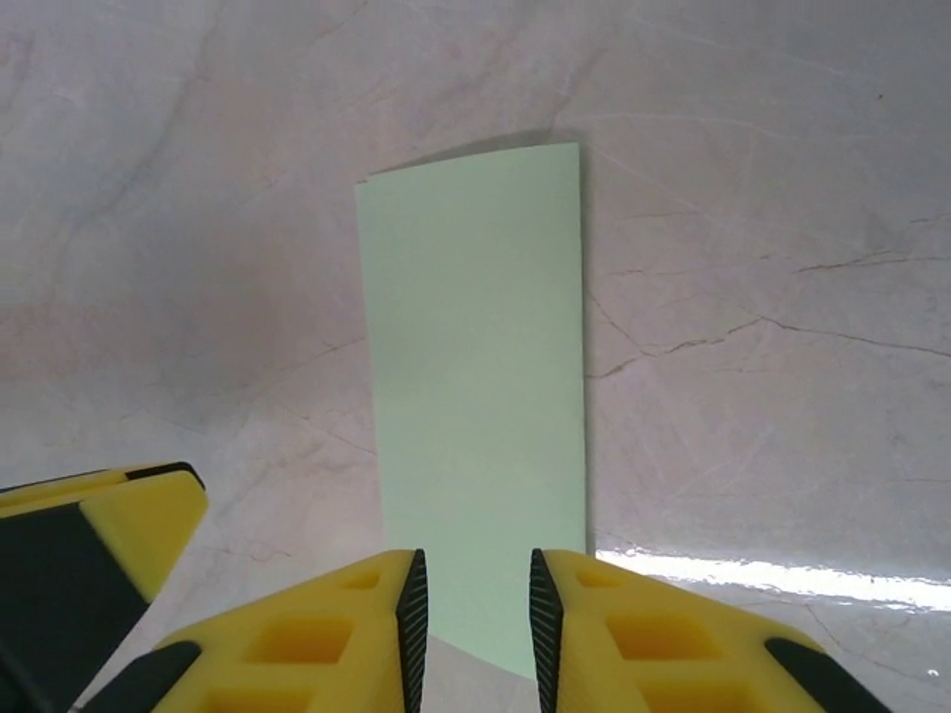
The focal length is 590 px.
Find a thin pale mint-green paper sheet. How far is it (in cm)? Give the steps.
Location: (470, 241)
Endpoints: (467, 158), (478, 656)
Span in the image = √((478 − 467)² + (656 − 158)²) = 498 px
Real span ≈ 19.7 cm
Depth = focal length × real span ÷ span in the image = 590 × 19.7 ÷ 498 = 23.3 cm
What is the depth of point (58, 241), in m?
0.370
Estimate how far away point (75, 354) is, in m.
0.380
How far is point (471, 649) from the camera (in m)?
0.241
